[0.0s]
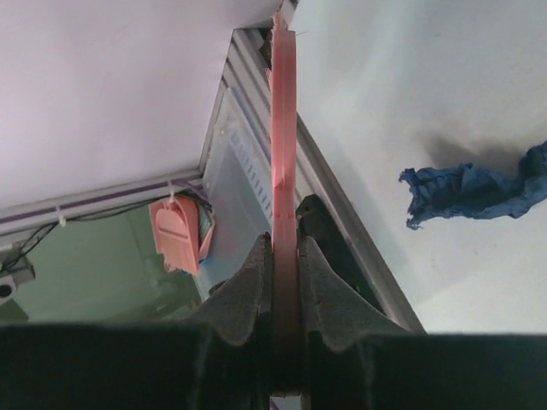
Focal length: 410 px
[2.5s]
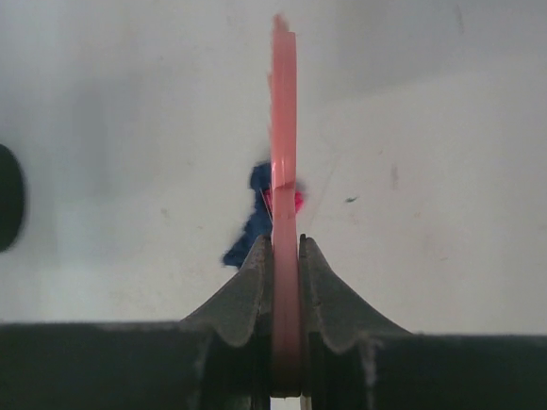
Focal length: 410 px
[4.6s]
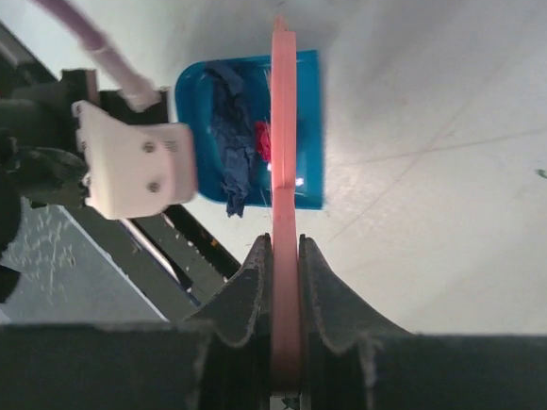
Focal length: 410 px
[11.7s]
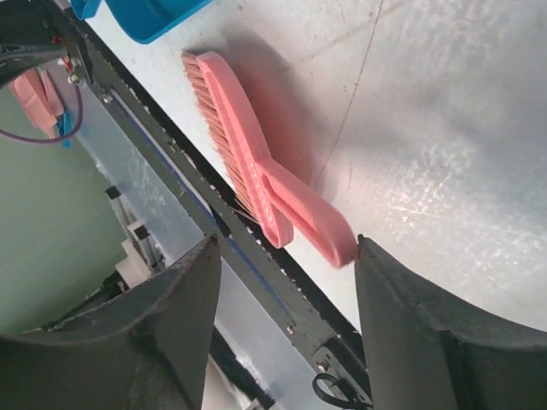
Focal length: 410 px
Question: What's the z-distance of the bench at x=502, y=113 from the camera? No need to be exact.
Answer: approx. 0.12 meters

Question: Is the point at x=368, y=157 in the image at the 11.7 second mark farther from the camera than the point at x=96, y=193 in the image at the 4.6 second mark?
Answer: no

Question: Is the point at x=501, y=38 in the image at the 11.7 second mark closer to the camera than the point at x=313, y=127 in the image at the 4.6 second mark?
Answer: yes

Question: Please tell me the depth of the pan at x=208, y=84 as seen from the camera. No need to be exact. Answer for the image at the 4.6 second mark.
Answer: approx. 0.33 meters

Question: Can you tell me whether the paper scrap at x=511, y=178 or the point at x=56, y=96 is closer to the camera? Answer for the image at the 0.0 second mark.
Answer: the paper scrap at x=511, y=178

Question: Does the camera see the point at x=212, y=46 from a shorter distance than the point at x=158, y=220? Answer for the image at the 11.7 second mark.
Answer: yes

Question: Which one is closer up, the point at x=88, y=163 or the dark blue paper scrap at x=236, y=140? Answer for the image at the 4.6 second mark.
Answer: the point at x=88, y=163

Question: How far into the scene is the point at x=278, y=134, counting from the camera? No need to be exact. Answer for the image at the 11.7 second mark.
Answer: approx. 0.23 meters

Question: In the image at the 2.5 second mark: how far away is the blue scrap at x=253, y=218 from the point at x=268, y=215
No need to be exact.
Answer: approx. 0.02 meters

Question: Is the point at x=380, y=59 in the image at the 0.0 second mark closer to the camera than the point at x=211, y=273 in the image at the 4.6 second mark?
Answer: yes

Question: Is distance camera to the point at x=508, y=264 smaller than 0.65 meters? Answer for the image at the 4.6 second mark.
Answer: yes

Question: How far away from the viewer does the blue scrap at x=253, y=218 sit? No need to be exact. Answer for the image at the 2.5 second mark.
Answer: approx. 0.44 meters

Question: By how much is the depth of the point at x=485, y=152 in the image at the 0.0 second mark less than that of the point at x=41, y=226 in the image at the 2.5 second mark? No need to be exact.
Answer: 0.41 meters

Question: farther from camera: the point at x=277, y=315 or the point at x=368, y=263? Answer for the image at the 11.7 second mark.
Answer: the point at x=277, y=315

